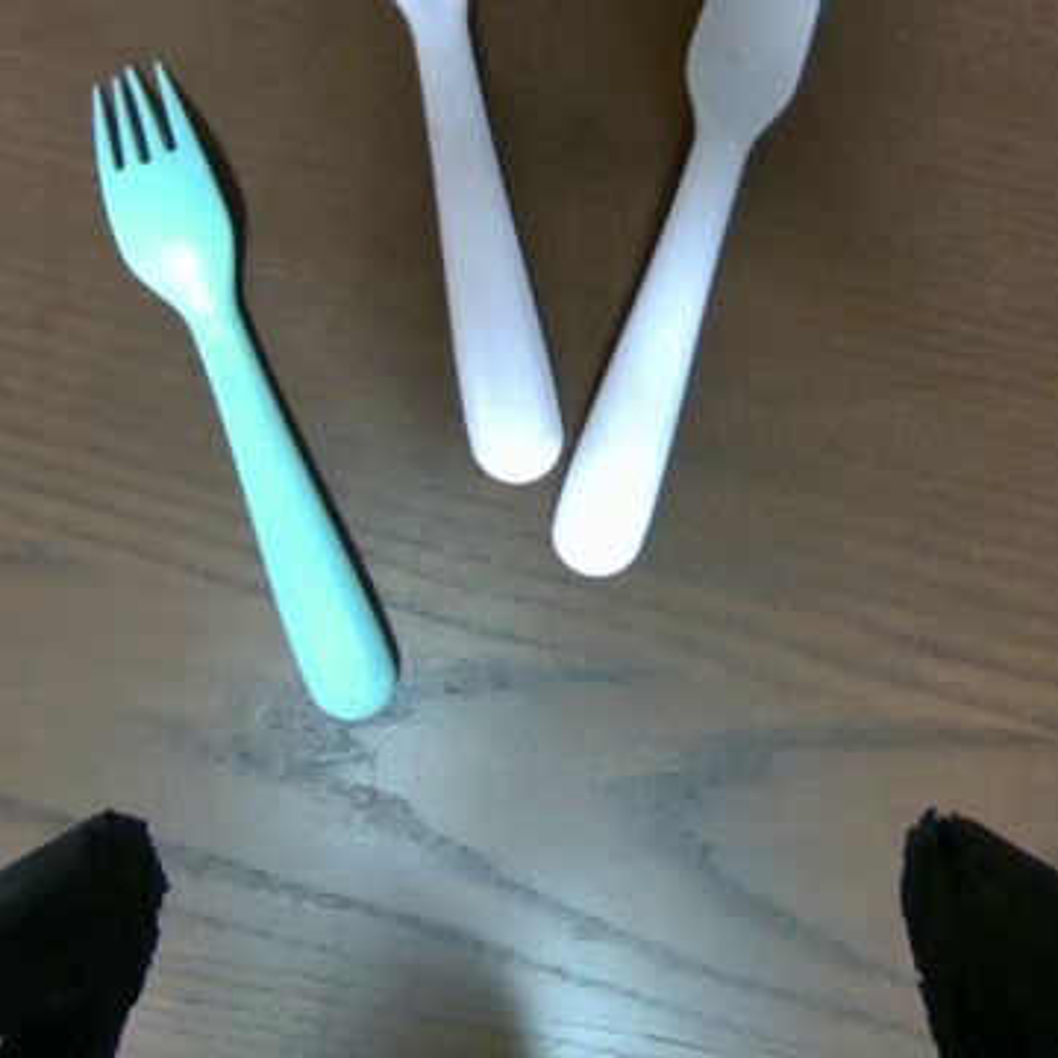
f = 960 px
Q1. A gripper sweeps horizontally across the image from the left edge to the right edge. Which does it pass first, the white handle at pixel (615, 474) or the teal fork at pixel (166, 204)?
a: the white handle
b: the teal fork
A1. b

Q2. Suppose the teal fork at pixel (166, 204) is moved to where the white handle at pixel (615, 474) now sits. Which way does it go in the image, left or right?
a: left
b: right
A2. b

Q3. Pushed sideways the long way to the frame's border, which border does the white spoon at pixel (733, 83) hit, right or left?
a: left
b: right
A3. a

